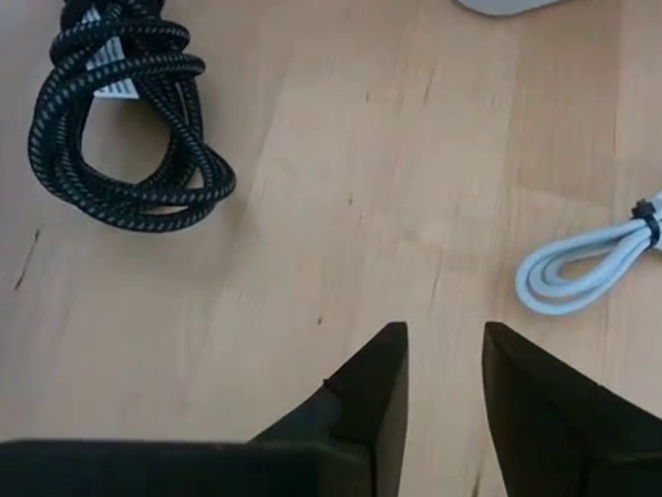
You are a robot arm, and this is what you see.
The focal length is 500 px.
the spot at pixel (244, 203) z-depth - 183 mm.
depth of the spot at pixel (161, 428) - 158 mm.
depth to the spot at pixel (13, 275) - 175 mm.
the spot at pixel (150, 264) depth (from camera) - 176 mm.
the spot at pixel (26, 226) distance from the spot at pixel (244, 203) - 72 mm.
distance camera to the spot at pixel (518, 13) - 214 mm.
